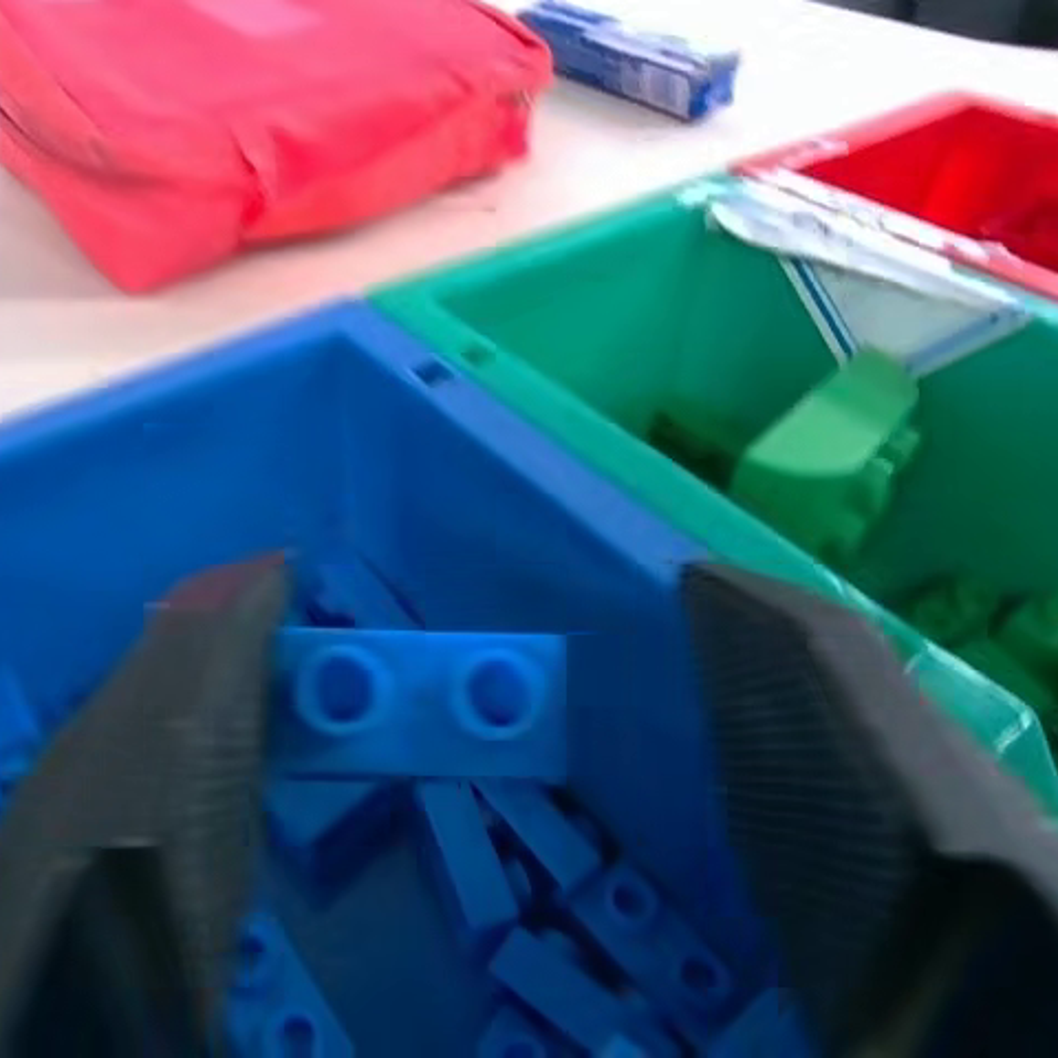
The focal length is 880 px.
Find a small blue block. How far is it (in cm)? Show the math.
Pixel: (415, 702)
Edge pixels: (277, 703), (568, 708)
Size in pixels = √((568 − 277)² + (708 − 703)²) = 291 px
Actual size ≈ 3.3 cm
Distance = focal length × actual size ÷ size in pixels = 880 × 3.3 ÷ 291 = 10.0 cm
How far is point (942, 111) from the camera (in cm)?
28.2
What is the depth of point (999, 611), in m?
0.209
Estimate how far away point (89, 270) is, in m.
0.355
